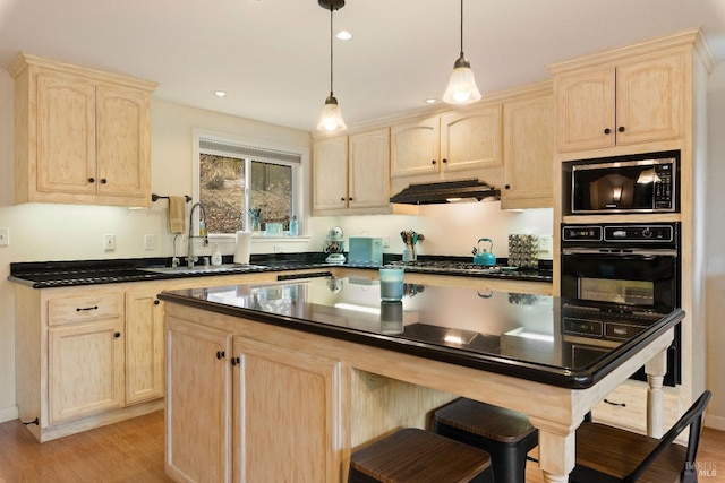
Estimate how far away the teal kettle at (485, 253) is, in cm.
405.9
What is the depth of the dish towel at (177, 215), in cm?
381.1
